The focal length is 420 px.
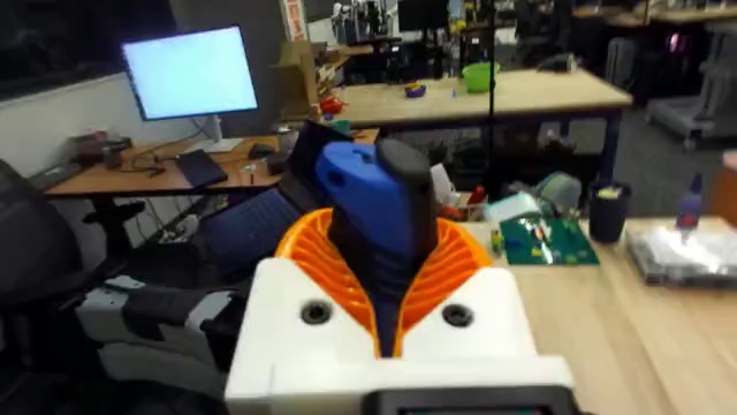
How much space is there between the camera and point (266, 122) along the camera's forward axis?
7.513 ft

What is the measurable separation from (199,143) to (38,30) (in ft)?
3.07

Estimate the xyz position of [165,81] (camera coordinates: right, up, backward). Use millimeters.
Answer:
(-925, 525, -1879)

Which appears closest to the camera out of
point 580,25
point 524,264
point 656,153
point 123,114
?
point 524,264

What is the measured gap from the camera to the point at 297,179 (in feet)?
3.92

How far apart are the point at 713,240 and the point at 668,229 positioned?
0.07 meters

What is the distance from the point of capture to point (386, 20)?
4216 millimetres

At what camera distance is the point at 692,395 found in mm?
527

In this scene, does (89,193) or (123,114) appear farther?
(123,114)

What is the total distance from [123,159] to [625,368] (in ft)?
7.03

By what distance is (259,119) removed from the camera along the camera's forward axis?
2277mm

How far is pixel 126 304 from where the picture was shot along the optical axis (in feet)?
1.58

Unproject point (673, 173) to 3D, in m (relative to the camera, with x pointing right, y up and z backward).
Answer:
(2.040, 0.183, -2.910)

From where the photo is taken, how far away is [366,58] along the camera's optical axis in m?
3.74

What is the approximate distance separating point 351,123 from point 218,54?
2.286 feet

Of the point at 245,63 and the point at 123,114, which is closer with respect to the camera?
the point at 245,63

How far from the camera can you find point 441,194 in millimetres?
1210

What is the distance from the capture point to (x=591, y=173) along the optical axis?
7.126ft

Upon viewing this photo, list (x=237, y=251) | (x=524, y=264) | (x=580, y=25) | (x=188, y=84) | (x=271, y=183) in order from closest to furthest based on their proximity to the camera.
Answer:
(x=524, y=264)
(x=237, y=251)
(x=271, y=183)
(x=188, y=84)
(x=580, y=25)

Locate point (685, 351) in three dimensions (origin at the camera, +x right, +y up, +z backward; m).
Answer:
(0.432, -0.210, -0.592)

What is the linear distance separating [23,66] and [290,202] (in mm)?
1741

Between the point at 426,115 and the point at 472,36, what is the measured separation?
6.738 feet

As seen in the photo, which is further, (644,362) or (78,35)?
(78,35)
